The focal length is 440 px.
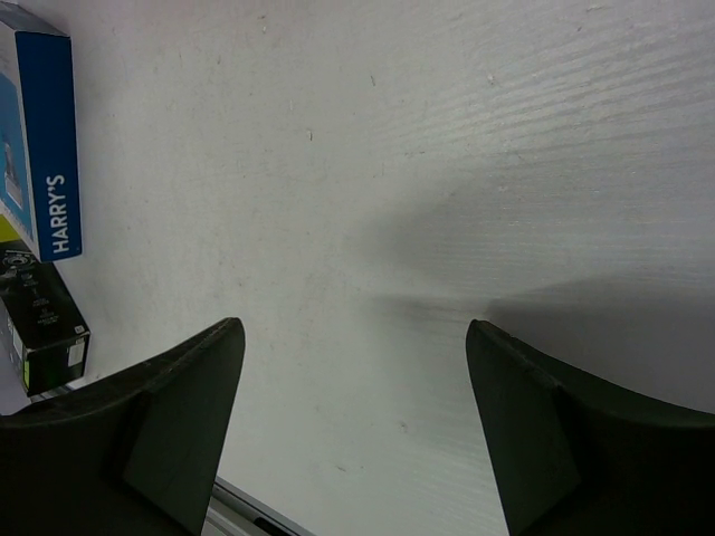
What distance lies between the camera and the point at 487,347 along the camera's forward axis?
12.3 centimetres

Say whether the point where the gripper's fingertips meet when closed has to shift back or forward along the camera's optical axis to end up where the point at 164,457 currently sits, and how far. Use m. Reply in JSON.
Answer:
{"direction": "back", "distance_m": 0.059}

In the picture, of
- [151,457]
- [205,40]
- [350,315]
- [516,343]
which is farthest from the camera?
[205,40]

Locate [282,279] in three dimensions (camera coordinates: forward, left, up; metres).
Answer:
(0.220, 0.036, -0.007)

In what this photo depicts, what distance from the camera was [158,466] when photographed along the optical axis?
8.7 cm

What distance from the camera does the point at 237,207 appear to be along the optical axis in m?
0.230

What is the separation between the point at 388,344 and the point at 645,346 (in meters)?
0.092

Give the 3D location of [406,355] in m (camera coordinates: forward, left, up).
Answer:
(0.178, -0.021, -0.036)

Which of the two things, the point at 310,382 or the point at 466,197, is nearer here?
the point at 466,197

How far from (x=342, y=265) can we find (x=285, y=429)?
11.5cm

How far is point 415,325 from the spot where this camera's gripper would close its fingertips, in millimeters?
35

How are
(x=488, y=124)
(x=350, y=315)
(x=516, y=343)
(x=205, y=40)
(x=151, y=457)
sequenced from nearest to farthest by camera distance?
1. (x=151, y=457)
2. (x=516, y=343)
3. (x=488, y=124)
4. (x=350, y=315)
5. (x=205, y=40)

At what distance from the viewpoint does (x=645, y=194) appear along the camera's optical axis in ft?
0.371

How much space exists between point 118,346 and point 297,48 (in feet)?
1.101

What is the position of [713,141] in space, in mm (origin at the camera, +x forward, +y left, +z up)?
(102, -84, 29)

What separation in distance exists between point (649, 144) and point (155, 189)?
27.0cm

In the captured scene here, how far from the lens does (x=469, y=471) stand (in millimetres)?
171

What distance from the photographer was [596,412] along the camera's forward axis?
0.224 ft

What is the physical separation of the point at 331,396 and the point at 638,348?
0.137m

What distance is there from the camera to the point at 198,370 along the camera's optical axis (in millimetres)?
107

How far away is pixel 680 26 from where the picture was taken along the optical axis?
0.331 feet

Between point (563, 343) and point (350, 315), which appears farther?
point (350, 315)

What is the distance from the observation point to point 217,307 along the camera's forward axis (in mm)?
268

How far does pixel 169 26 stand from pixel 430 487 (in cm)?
26.3

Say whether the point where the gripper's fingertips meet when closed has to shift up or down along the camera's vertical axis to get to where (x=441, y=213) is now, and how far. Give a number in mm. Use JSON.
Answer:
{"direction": "up", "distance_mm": 37}

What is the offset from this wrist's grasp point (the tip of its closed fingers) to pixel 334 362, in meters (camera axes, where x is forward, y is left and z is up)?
(0.059, 0.007, -0.026)

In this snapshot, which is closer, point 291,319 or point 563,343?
point 563,343
